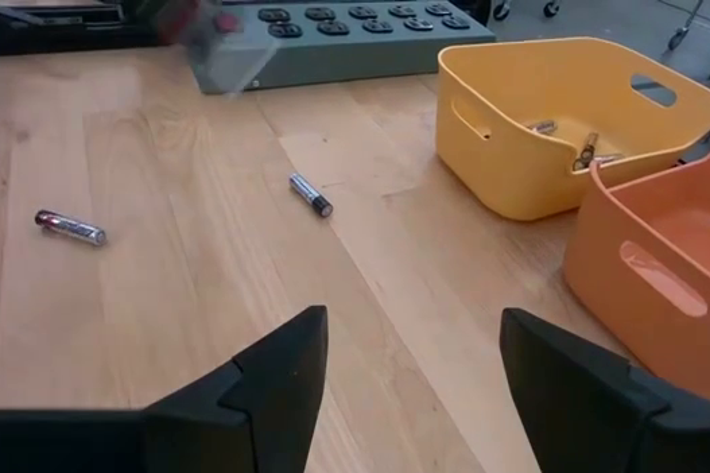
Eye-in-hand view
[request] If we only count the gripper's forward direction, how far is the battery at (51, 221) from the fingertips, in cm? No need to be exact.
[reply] 15 centimeters
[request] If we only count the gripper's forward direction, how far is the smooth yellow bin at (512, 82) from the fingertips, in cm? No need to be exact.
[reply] 31 centimeters
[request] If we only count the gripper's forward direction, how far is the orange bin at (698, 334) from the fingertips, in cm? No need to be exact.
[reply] 7 centimeters
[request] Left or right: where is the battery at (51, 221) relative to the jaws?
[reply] left
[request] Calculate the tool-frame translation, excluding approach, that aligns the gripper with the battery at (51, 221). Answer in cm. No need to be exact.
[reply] left 20 centimeters, down 2 centimeters
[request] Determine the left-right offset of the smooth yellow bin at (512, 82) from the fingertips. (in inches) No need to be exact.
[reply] right 4 inches
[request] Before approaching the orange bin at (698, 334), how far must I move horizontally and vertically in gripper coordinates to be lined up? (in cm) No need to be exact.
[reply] right 14 centimeters, down 5 centimeters
